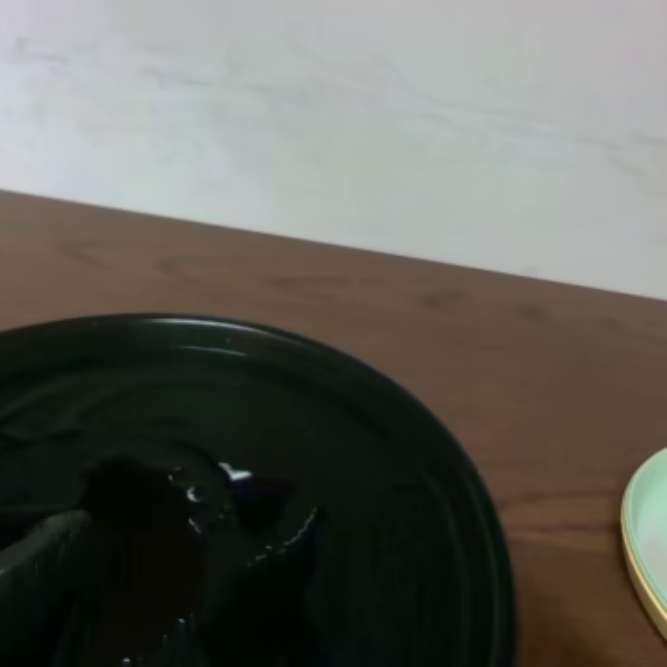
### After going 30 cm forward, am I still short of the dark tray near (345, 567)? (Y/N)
N

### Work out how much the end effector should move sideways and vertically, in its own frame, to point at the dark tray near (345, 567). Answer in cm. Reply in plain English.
The gripper should go 1.9 cm left and 15.0 cm down.

